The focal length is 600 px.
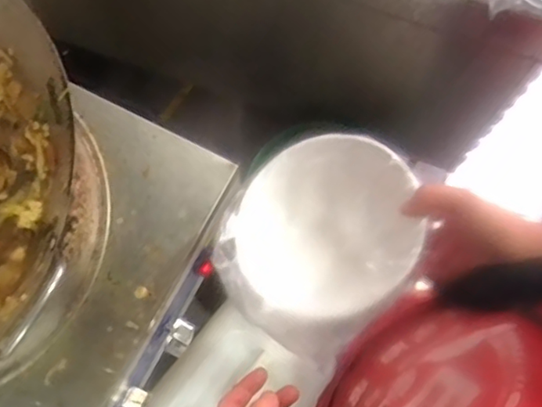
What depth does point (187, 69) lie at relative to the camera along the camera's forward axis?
1266 millimetres

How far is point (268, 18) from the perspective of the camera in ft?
3.153

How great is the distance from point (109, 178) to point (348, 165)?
1.154 feet

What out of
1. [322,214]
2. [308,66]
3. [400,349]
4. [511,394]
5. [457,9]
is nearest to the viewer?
[511,394]

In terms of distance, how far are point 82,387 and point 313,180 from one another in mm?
376

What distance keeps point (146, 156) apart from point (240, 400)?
0.372 metres

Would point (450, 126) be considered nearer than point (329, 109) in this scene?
Yes

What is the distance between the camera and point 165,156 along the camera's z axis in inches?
30.18

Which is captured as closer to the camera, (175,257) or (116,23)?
(175,257)

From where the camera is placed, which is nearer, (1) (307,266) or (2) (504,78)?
(1) (307,266)

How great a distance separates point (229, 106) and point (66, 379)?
2.537ft

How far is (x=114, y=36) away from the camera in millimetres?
1247

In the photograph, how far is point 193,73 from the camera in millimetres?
1269

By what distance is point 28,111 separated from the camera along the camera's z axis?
0.615 meters

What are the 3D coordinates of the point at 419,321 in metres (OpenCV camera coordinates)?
(0.119, 0.095, 0.481)

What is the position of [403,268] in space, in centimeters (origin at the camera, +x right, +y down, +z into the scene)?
(10.8, 5.2, 48.4)

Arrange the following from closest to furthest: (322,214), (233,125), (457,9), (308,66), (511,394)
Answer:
(511,394)
(322,214)
(457,9)
(308,66)
(233,125)

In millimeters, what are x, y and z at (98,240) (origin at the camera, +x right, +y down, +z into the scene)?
(-214, 46, 739)

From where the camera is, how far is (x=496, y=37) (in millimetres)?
777

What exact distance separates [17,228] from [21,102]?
13.6 centimetres

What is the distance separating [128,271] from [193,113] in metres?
0.722

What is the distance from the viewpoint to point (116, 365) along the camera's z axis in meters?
0.702

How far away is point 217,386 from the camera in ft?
3.410
